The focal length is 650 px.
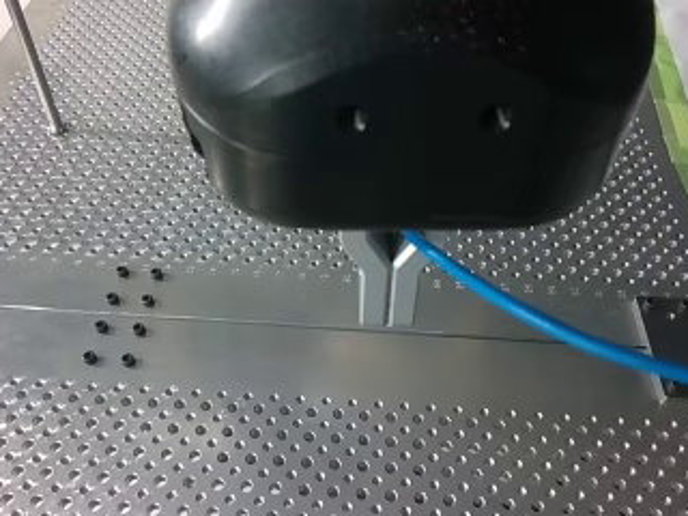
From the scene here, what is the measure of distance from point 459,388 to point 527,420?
5.5cm

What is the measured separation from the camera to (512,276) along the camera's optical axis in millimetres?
585

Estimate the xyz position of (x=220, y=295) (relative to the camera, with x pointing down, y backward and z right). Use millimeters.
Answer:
(32, -561, -107)

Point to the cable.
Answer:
(564,327)

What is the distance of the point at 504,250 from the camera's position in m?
0.606

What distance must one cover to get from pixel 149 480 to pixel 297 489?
0.103m

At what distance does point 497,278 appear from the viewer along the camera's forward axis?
0.582 meters

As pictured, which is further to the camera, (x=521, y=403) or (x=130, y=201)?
(x=130, y=201)

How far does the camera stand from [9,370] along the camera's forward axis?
1.658 feet

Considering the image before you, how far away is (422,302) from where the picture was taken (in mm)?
562

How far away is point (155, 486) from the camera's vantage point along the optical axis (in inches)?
17.57

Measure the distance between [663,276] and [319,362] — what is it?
0.320 metres

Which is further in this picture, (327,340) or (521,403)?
(327,340)

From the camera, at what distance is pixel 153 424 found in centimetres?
47.8

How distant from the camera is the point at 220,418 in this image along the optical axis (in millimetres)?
484

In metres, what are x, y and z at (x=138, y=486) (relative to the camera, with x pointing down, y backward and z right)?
(0.158, -0.446, -0.141)

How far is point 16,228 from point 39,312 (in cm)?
10.9

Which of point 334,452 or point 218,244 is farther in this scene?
point 218,244
